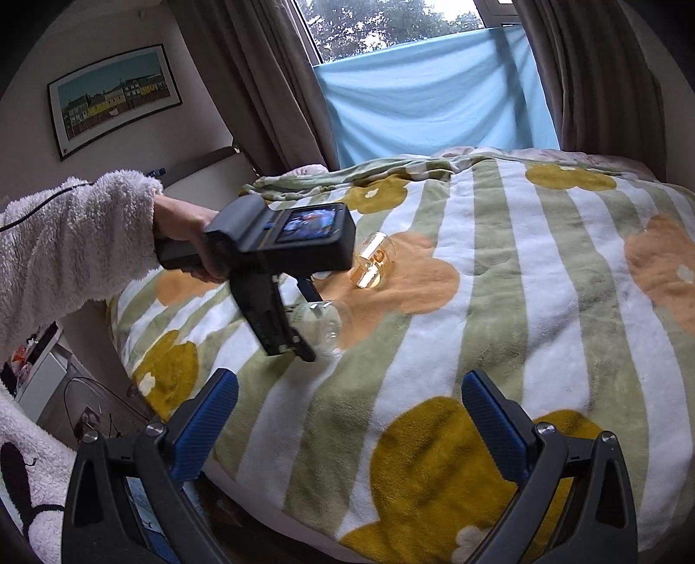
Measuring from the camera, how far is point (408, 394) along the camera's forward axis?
23.3cm

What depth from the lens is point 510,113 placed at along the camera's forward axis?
0.796 meters

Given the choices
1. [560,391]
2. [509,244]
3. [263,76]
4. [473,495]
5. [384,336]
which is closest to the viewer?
[473,495]

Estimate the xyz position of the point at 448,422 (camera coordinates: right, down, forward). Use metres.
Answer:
(0.087, 0.111, 0.201)

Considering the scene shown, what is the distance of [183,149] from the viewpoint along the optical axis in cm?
106.4

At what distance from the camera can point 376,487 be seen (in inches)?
7.27

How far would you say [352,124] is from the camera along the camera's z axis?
109.7 centimetres

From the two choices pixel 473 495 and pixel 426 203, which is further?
pixel 426 203

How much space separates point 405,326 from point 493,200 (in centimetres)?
36.6

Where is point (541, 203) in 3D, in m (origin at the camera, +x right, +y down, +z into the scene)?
(0.375, -0.178, 0.394)

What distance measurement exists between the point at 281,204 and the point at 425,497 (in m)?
0.952

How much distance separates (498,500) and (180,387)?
443 mm

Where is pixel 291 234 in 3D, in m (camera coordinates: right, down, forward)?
(-0.038, -0.042, 0.176)

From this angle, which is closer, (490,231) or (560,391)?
(560,391)

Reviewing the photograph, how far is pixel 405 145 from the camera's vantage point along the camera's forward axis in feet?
3.517

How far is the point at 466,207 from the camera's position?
49.6 centimetres

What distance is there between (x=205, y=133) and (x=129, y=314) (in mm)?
1167

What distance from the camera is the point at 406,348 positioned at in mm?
280

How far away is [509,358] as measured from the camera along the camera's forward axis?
0.727 feet

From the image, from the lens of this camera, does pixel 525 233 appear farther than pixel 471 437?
Yes

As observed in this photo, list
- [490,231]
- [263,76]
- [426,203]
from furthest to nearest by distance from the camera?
[263,76] → [426,203] → [490,231]

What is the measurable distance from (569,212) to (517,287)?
9.52 inches

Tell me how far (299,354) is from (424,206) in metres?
0.462
